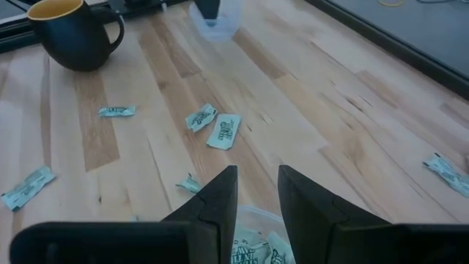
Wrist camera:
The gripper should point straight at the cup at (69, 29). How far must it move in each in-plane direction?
28.5 cm left; 7.9 cm up

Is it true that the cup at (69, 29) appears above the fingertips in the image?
yes

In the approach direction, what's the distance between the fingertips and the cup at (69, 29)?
approximately 32.7 cm

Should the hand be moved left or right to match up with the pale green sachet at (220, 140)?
left

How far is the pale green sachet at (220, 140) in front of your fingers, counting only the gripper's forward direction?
approximately 21.6 cm

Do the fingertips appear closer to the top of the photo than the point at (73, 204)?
yes

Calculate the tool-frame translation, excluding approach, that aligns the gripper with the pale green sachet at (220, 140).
3.1 cm left; 7.2 cm down

